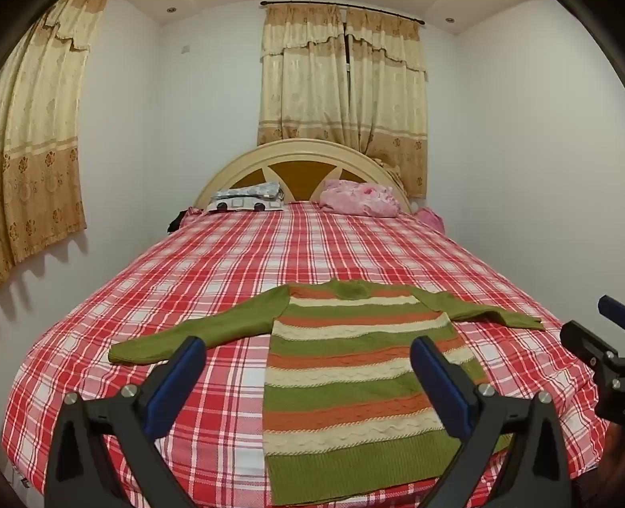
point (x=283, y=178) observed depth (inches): 77.5
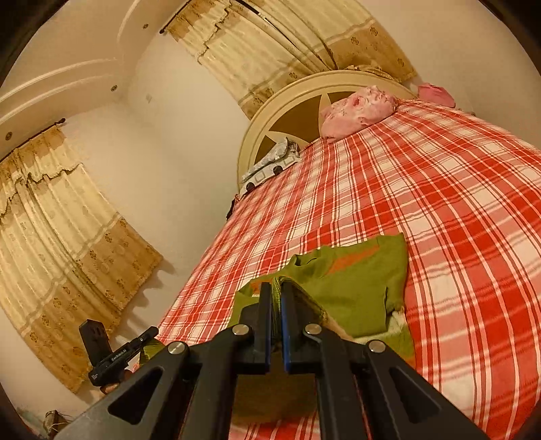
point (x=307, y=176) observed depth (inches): 41.2
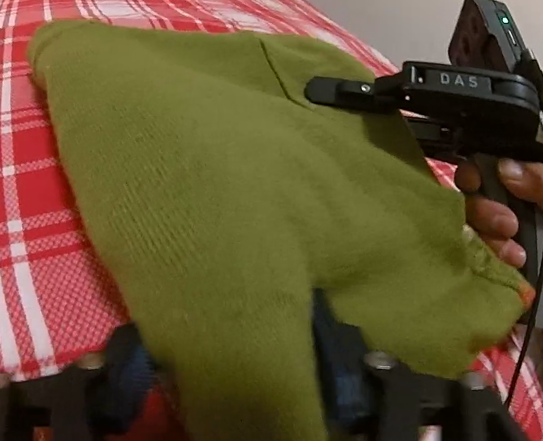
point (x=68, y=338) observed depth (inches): 4.1
